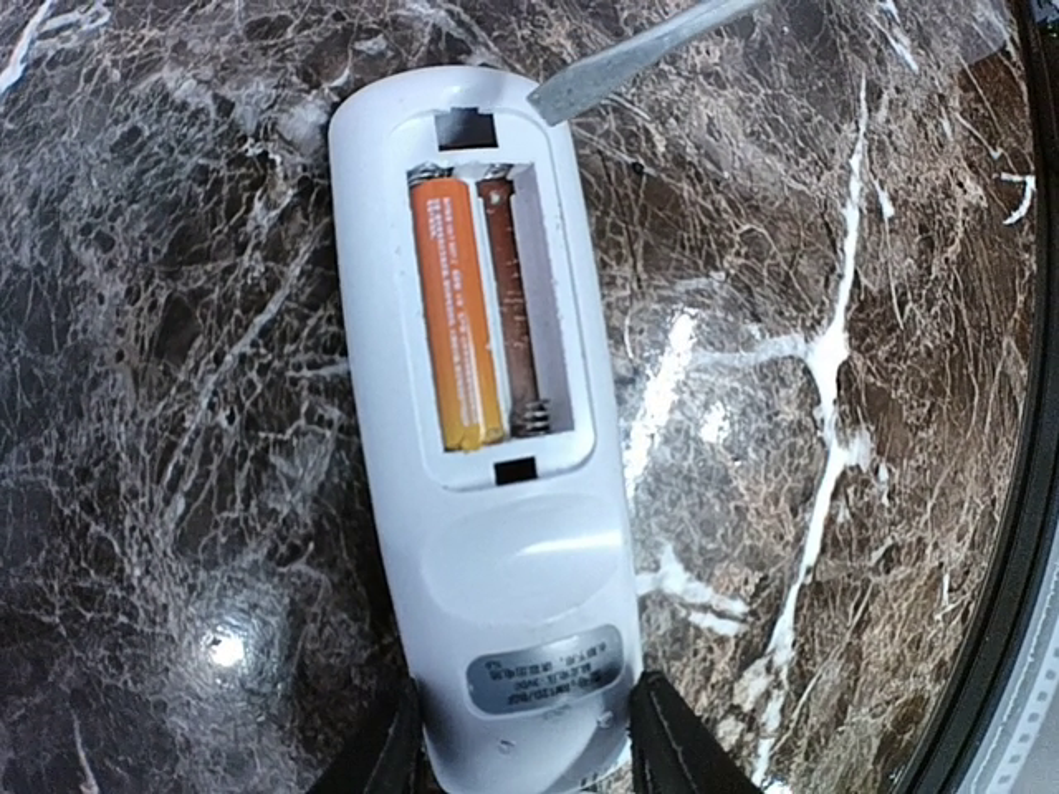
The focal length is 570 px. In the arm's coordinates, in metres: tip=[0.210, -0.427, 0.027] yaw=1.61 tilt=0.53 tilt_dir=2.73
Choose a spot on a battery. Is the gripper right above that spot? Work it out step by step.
Battery: pixel (450, 272)
Spot straight below the gripper: (528, 700)
Offset right in the image ~ -0.013 m
Offset up in the image ~ 0.074 m
Image right, in the arm's axes = (cos(yaw), sin(yaw)) = (cos(1.61), sin(1.61)) = (-0.039, 0.999)
Image up, in the arm's axes = (-sin(yaw), cos(yaw)) = (-0.999, -0.039)
Move = offset right * image right + offset up * image up = -0.013 * (-0.039, 0.999) + 0.074 * (-0.999, -0.039) = (-0.073, -0.016) m
Target = tip + move = (0.210, -0.427) + (-0.073, -0.016) = (0.137, -0.443) m
Length of the move = sqrt((-0.073)**2 + (-0.016)**2) = 0.075 m
Lined up (within 0.02 m)? 0.075 >= 0.02, so no
